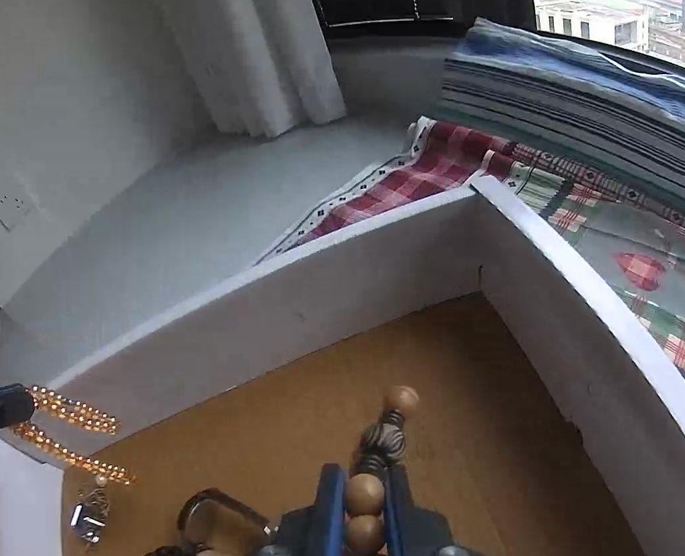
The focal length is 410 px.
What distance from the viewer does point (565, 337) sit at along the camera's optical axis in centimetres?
21.1

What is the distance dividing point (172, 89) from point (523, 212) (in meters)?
0.85

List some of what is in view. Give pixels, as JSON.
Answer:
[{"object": "brown wooden-bead bracelet", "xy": [368, 506]}, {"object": "amber bead necklace", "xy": [75, 413]}]

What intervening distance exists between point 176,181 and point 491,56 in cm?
58.5

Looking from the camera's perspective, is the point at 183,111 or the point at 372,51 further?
the point at 183,111

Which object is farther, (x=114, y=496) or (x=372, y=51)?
(x=372, y=51)

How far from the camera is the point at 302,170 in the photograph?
590 mm

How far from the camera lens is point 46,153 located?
684 mm

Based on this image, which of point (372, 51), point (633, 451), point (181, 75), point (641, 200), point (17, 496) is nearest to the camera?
point (633, 451)

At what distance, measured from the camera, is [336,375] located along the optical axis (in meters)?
0.31

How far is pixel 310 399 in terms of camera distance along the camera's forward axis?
30.2 cm

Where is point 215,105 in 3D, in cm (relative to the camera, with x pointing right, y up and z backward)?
(-26.2, 37.3, -78.4)

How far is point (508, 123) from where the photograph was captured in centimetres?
46.0

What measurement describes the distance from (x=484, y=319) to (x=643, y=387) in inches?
6.46

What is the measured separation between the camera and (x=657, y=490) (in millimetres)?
139

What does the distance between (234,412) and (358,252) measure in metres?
0.16

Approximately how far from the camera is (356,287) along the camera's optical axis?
296 mm

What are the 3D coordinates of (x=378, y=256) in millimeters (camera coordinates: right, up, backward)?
(25, 15, -283)
